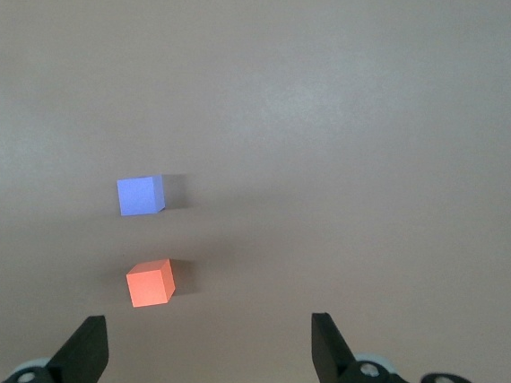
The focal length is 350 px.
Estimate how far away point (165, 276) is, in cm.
60.4
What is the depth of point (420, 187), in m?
0.595
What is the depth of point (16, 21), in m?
0.603
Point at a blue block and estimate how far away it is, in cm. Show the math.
Location: (142, 195)
Edge pixels: (139, 178), (143, 214)
Size in the image = sqrt((143 - 139)^2 + (214 - 178)^2) = 36 px
Physical size: about 5.9 cm
Distance from the camera = focal length * physical size / size in the image = 350 * 5.9 / 36 = 57.4 cm
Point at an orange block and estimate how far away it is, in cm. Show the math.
Location: (150, 279)
Edge pixels: (128, 287), (173, 279)
Size in the image = sqrt((173 - 128)^2 + (287 - 279)^2) = 46 px
Physical size: about 7.9 cm
Distance from the camera = focal length * physical size / size in the image = 350 * 7.9 / 46 = 60.1 cm
